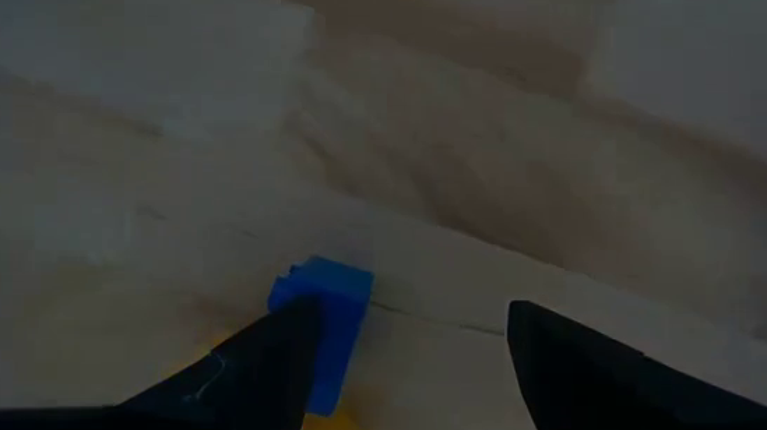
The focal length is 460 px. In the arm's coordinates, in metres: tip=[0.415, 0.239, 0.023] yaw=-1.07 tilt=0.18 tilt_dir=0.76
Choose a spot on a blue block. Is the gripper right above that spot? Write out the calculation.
Blue block: at (330, 306)
Spot straight below the gripper: (415, 282)
Error right in the picture ≈ -0.021 m
Error up in the picture ≈ 0.001 m
Picture right, in the arm's axes = (cos(yaw), sin(yaw)) = (cos(-1.07), sin(-1.07)) = (0.480, -0.877)
Picture up, in the arm's axes = (-sin(yaw), cos(yaw)) = (0.877, 0.480)
Move = error right × picture right + error up × picture up = -0.021 × (0.480, -0.877) + 0.001 × (0.877, 0.480) = (-0.009, 0.019) m
Goal = tip + move = (0.415, 0.239) + (-0.009, 0.019) = (0.406, 0.258) m
Length of the move = √((-0.009)² + 0.019²) = 0.021 m
Lined up (within 0.02 m)? 0.021 ≥ 0.02, so no
